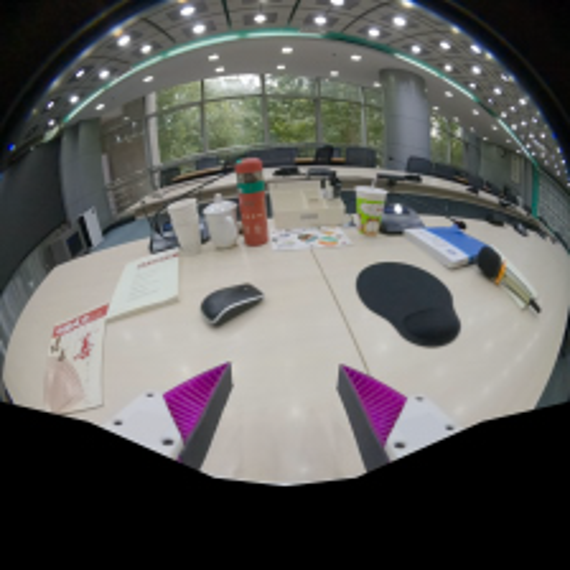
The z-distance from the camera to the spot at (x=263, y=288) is 42.0 cm.
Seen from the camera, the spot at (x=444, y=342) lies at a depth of 27.3 cm.
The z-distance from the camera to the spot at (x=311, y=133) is 452.3 cm.
